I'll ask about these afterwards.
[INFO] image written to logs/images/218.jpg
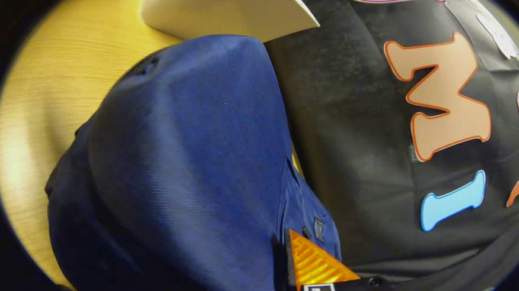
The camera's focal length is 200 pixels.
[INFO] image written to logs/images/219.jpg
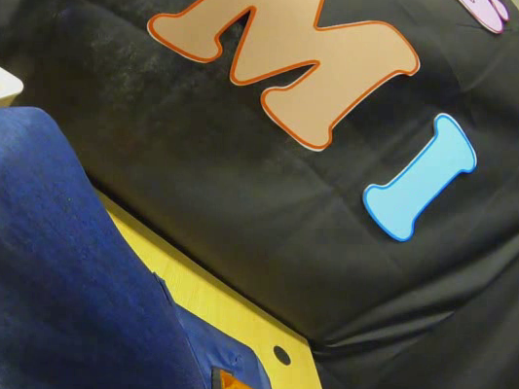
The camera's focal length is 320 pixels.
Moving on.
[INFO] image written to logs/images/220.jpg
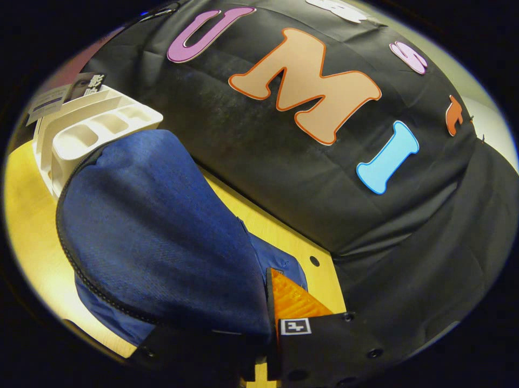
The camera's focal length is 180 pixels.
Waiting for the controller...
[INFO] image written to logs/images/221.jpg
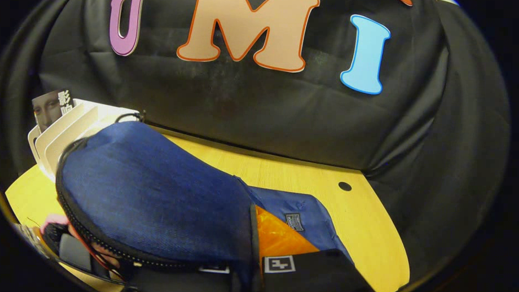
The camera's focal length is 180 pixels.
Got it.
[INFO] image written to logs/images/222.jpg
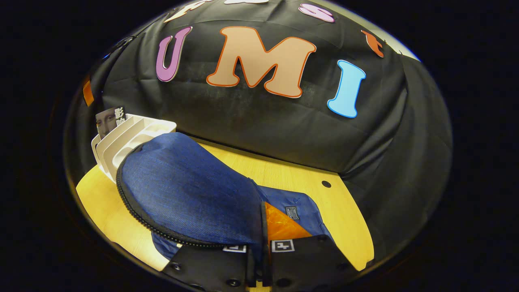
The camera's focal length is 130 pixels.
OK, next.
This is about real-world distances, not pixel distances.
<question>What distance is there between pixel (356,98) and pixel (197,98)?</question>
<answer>approximately 665 mm</answer>
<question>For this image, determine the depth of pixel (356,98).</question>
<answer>approximately 410 mm</answer>
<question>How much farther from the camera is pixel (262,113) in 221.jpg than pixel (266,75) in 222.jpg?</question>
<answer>124 mm</answer>
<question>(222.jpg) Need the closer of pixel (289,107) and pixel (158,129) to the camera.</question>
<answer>pixel (158,129)</answer>
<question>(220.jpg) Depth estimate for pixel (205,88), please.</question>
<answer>approximately 386 mm</answer>
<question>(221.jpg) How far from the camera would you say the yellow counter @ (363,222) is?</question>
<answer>approximately 373 mm</answer>
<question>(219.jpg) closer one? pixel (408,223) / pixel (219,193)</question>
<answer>pixel (219,193)</answer>
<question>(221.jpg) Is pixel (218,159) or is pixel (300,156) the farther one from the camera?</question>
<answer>pixel (300,156)</answer>
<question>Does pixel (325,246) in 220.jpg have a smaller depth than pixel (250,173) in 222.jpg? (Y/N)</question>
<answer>N</answer>
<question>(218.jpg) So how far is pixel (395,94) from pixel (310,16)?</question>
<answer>approximately 296 mm</answer>
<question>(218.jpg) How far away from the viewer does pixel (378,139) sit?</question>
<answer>approximately 389 mm</answer>
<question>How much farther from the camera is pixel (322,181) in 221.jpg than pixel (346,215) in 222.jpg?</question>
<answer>190 mm</answer>
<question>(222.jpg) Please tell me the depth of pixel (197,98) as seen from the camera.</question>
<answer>approximately 436 mm</answer>
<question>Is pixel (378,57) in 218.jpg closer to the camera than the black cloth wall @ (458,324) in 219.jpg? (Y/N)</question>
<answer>Y</answer>
